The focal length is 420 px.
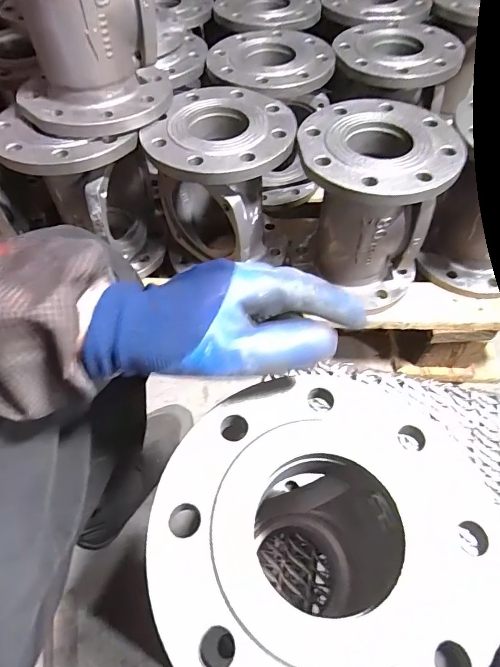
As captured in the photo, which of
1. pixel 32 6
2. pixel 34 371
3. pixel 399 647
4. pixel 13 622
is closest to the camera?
pixel 399 647

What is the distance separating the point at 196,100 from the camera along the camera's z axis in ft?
1.842

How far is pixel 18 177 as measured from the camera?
0.707m

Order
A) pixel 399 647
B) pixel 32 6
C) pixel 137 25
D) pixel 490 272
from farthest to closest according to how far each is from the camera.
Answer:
1. pixel 490 272
2. pixel 137 25
3. pixel 32 6
4. pixel 399 647

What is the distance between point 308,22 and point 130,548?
2.926ft

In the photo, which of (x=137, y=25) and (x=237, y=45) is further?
(x=237, y=45)

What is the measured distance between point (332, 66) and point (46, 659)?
883 millimetres

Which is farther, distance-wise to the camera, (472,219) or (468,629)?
(472,219)

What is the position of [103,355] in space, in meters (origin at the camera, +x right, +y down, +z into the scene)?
(-0.084, 0.013, 0.243)

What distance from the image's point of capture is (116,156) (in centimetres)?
51.3

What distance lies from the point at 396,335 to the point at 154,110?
52.4 cm

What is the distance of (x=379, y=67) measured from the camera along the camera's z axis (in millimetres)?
605

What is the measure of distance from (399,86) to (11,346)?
0.607m

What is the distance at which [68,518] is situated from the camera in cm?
33.6

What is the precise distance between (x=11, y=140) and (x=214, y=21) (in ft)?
1.407

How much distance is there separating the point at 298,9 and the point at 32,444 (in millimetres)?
792

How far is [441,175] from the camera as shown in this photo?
45.7cm

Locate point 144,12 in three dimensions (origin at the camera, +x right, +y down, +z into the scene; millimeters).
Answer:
(-120, -364, 478)

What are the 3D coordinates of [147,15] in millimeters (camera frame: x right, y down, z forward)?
(-117, -364, 482)

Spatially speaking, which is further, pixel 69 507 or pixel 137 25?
pixel 137 25

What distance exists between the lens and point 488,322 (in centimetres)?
61.1

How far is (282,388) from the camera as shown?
286 mm

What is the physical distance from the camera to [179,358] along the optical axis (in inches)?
9.27
